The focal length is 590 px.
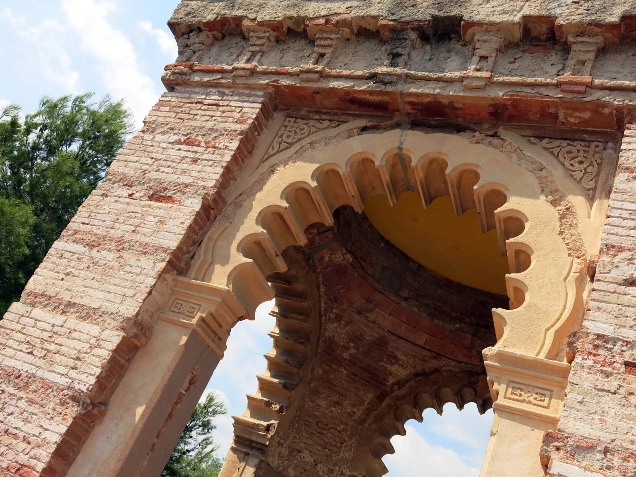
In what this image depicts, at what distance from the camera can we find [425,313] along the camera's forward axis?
756cm

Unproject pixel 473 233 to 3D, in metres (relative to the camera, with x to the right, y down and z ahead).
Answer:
(1.83, -0.05, 6.95)

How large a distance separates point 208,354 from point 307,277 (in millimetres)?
3025

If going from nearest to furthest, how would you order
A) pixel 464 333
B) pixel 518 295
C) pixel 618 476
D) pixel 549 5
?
pixel 618 476, pixel 518 295, pixel 549 5, pixel 464 333

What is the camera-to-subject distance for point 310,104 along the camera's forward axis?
5.14 meters

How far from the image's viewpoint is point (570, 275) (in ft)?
12.0

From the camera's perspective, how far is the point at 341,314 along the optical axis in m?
7.61

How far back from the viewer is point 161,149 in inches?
198

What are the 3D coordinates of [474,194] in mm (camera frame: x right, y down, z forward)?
(1146, -322, 4324)

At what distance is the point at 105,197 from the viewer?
15.8 feet

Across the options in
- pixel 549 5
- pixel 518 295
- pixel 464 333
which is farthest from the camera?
pixel 464 333

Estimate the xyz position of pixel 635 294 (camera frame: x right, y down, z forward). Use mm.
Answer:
(1779, 313, 3309)

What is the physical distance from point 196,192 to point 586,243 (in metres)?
2.83

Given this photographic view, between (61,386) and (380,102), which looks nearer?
(61,386)

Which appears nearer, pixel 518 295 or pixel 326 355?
pixel 518 295

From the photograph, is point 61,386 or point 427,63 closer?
point 61,386

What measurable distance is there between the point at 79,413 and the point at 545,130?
3829mm

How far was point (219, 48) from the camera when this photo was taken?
223 inches

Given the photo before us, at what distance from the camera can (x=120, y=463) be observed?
12.3 ft

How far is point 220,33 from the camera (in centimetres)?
568

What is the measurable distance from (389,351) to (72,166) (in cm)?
559

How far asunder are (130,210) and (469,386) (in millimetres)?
4714

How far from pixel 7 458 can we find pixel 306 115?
3408 mm
